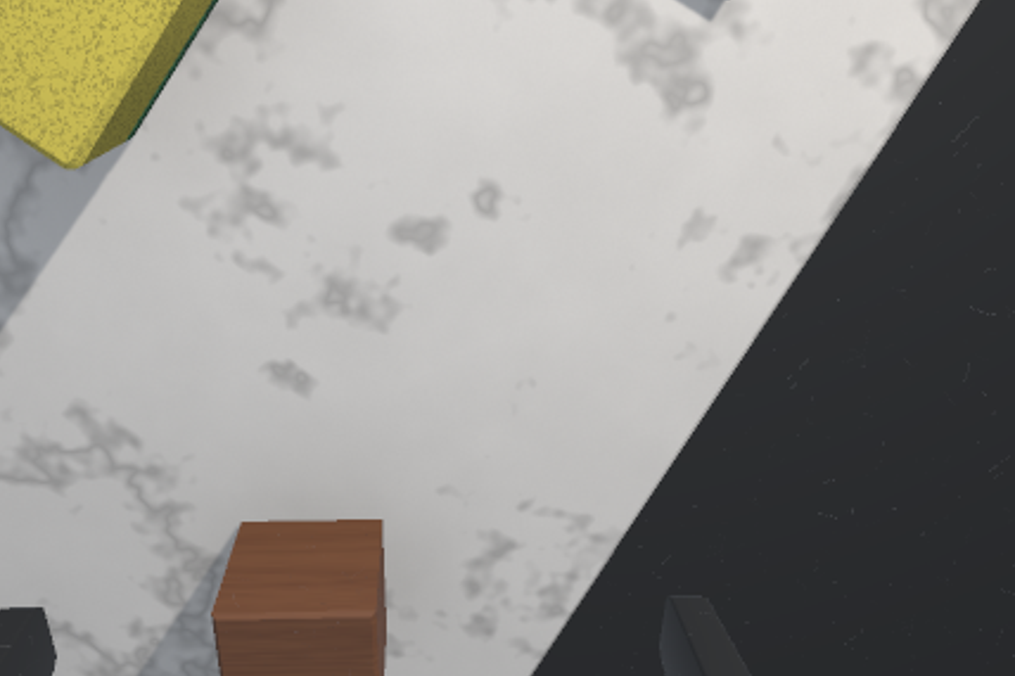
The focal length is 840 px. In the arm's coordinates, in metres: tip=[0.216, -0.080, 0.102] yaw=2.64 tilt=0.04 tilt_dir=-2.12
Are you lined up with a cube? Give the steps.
Cube: at (302, 627)
Where the gripper would land: (388, 305)
Offset right in the picture ≈ -0.024 m
Offset up in the picture ≈ -0.075 m
Picture right, in the arm's axes = (cos(yaw), sin(yaw)) = (cos(2.64), sin(2.64)) = (-0.877, 0.481)
Picture up, in the arm's axes = (-sin(yaw), cos(yaw)) = (-0.481, -0.877)
Move = offset right · picture right + offset up · picture up = -0.024 · (-0.877, 0.481) + (-0.075) · (-0.481, -0.877) = (0.057, 0.054) m
Goal = tip + move = (0.216, -0.080) + (0.057, 0.054) = (0.273, -0.026) m
Distance to move = √(0.057² + 0.054²) = 0.079 m
Lined up (within 0.02 m)? 0.079 ≥ 0.02, so no
